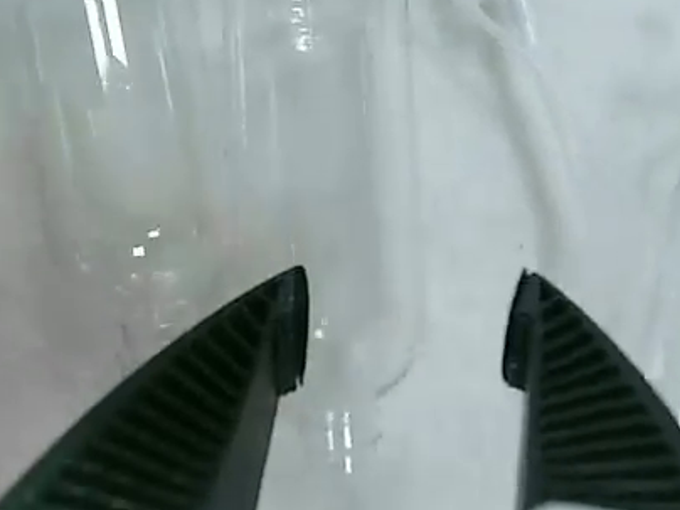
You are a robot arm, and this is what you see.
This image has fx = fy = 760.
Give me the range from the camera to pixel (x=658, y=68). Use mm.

189

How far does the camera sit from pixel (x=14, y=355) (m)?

0.199

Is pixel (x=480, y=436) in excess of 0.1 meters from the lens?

Yes

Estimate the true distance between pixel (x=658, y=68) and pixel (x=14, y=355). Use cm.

18.0

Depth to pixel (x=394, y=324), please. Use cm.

19.2

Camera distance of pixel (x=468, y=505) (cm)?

18.9

